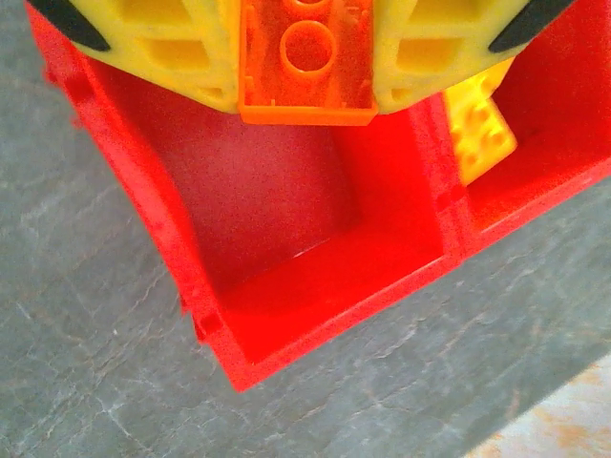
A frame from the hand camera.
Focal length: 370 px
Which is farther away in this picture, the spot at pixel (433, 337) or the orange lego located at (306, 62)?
spot at pixel (433, 337)
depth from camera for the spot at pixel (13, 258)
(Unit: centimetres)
18.0
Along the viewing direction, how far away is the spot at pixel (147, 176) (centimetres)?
12.3
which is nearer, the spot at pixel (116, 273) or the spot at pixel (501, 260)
spot at pixel (116, 273)
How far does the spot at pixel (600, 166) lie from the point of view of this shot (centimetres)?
19.8
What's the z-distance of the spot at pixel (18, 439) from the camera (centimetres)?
19.9
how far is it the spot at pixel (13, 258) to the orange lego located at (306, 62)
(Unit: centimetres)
17.9
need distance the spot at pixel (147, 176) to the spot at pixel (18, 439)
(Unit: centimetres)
18.1
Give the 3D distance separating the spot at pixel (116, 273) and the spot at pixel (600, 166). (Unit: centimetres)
26.5
